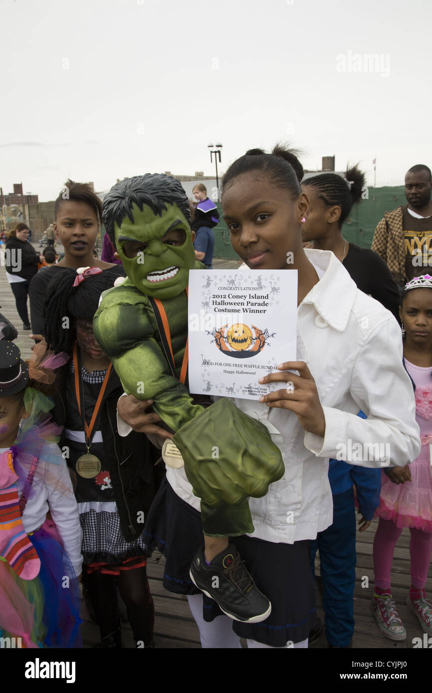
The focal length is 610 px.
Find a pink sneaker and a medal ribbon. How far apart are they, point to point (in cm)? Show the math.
Pink sneaker: pixel (387, 617), depth ~ 205.9 cm
Medal ribbon: pixel (79, 400), depth ~ 181.0 cm
Difference in the image plane ~ 124.1 cm
Depth difference = 205.9 - 181.0 = 24.9 cm
Total distance = sqrt(difference in the image plane**2 + depth difference**2) = sqrt(124.1**2 + 24.9**2) = 126.6 cm
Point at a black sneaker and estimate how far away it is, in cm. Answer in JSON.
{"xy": [230, 586], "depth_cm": 127.2}
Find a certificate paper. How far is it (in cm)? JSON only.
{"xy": [240, 329], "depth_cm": 121.5}
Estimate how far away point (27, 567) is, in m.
1.618
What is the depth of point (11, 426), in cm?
167.5
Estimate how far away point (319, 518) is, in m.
1.291
